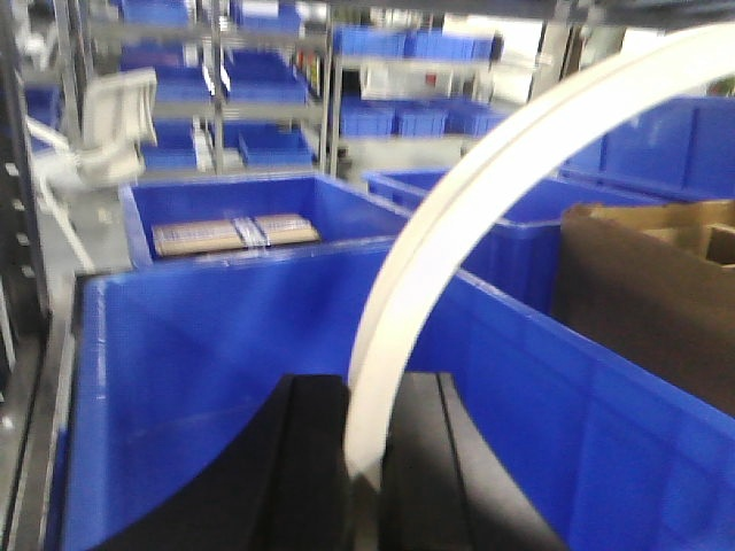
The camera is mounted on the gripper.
more remote of the white PVC pipe located at 459,219 and the blue bin located at 229,333: the blue bin
real distance the blue bin located at 229,333 to the white PVC pipe located at 459,219: 50.7 centimeters
the surface at 397,311 z-depth: 9.9 centimeters
the surface at 161,388 or the surface at 594,179 nearer camera: the surface at 161,388
